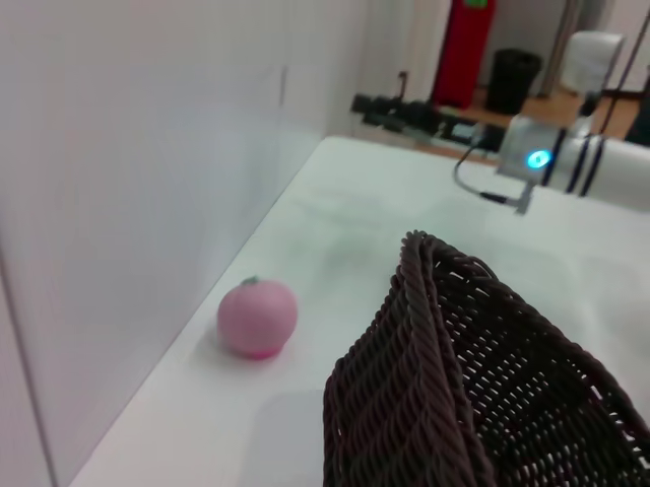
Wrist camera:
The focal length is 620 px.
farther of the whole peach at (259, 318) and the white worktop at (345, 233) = white worktop
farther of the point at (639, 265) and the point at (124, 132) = point at (639, 265)
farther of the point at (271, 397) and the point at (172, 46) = point at (271, 397)
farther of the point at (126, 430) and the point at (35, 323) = point at (126, 430)
